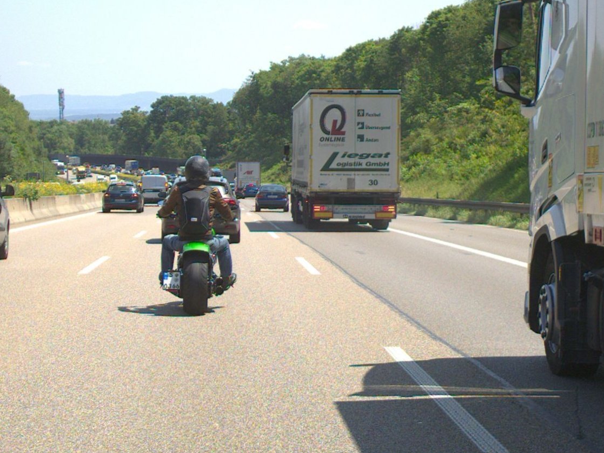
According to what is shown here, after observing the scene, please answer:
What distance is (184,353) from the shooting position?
49.7ft

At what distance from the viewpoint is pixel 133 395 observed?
12.3 metres

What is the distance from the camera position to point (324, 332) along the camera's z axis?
17.3 meters

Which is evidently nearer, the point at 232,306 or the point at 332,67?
the point at 232,306

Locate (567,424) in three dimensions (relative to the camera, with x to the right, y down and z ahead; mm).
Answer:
(1591, 1176, 11201)

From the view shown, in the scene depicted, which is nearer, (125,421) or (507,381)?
(125,421)

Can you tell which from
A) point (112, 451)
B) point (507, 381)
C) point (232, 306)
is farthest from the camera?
point (232, 306)

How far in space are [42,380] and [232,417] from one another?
223 cm

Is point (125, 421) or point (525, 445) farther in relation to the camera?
point (125, 421)

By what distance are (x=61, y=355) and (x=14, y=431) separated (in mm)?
4279

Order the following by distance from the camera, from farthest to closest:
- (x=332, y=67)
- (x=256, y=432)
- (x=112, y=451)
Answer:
1. (x=332, y=67)
2. (x=256, y=432)
3. (x=112, y=451)

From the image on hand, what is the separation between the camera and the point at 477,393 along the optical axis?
12.7 meters

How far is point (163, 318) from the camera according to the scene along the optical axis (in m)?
18.8

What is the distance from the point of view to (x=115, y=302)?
20687 mm

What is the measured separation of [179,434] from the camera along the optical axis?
416 inches

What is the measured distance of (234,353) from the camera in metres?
15.2

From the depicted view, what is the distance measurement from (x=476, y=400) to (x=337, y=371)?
1915 millimetres

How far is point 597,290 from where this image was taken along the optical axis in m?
12.4

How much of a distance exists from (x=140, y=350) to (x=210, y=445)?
5.31m

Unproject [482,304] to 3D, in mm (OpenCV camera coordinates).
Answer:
(2079, 888, 21444)

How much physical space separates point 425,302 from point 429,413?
32.1ft

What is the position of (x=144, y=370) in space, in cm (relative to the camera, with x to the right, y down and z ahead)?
(-119, 108, 1399)

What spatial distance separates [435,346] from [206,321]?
3.06 m
